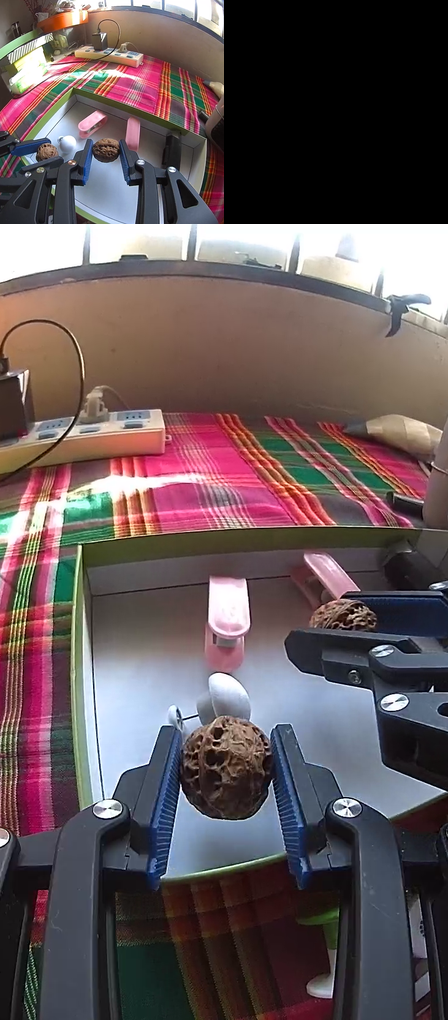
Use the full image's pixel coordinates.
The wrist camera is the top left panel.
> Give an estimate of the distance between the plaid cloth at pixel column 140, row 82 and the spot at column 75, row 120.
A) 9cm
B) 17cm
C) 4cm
B)
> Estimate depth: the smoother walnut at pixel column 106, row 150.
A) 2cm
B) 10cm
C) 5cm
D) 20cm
B)
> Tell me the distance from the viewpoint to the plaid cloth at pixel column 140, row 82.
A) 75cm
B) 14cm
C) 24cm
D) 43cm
C)
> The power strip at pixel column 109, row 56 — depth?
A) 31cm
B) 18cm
A)
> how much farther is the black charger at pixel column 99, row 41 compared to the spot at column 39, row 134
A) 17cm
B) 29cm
A)
